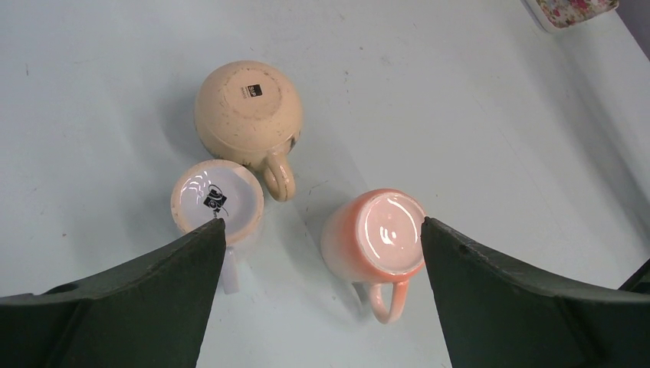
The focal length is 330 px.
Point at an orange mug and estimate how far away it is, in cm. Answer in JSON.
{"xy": [371, 245], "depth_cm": 27.7}
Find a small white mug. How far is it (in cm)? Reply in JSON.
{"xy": [218, 189], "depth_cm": 25.3}
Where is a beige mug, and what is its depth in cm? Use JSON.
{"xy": [247, 106], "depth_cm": 27.7}
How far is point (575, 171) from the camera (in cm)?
49.5
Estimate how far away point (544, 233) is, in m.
0.446
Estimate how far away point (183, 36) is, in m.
0.373
